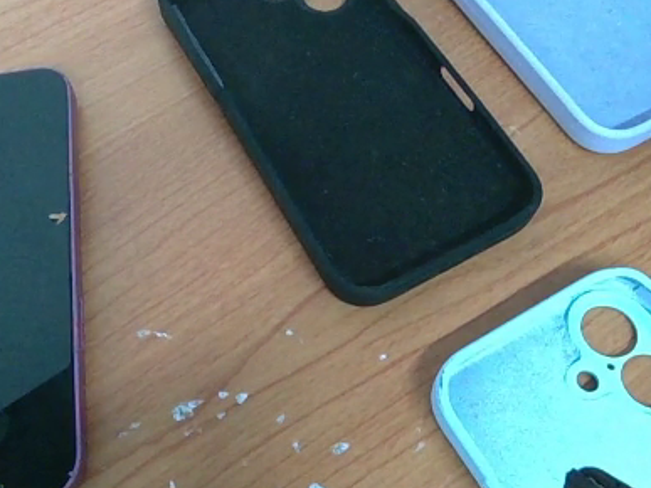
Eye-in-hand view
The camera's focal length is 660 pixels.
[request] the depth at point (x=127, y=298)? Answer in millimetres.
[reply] around 201 millimetres
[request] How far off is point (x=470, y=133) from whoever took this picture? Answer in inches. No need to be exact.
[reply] around 9 inches
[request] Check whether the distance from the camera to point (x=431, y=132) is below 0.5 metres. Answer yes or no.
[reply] yes
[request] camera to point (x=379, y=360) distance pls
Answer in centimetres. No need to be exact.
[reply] around 20 centimetres
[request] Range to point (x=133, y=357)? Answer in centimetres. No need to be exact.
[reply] around 19 centimetres
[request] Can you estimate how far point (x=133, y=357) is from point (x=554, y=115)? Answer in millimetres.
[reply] around 161 millimetres
